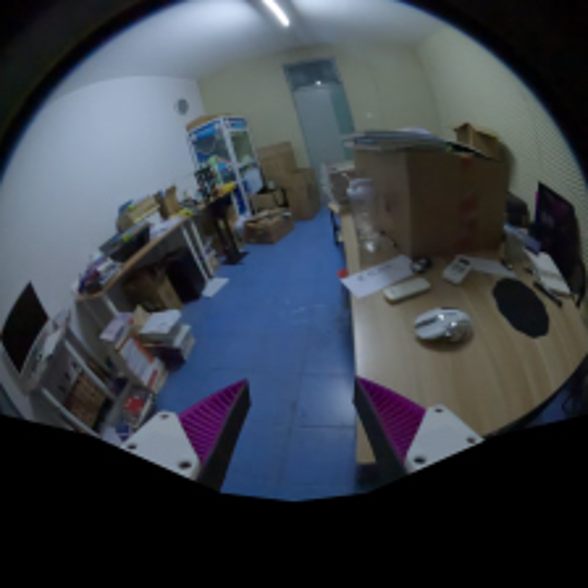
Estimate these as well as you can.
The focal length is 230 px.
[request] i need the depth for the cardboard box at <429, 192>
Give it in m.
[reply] approx. 0.463 m
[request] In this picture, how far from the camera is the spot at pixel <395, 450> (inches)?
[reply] approx. 2.9 in
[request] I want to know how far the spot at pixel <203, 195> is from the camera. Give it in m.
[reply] approx. 2.194 m
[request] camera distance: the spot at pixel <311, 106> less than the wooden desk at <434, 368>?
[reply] no
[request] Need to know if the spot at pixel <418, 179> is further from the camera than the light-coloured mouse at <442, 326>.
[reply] yes
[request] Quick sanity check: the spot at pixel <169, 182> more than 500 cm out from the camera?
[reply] no
